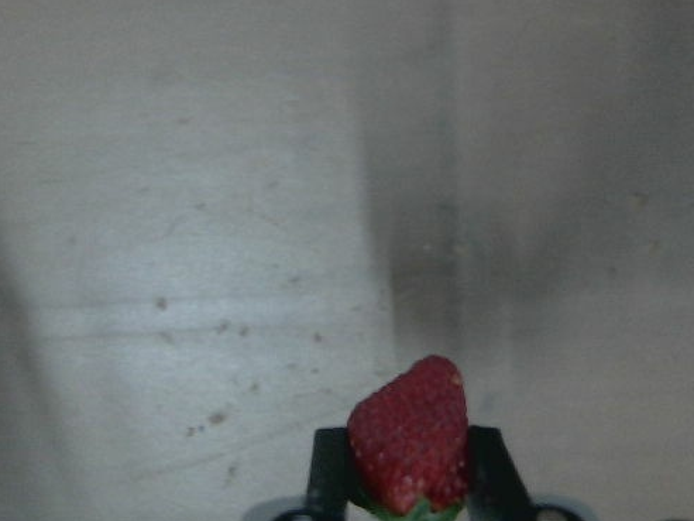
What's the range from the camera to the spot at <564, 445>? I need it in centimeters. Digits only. 20.1
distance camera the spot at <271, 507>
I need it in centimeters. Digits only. 20.9
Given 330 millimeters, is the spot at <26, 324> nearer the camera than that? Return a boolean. True
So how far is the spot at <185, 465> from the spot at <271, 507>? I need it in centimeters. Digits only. 3.0
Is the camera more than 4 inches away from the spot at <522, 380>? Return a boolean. True
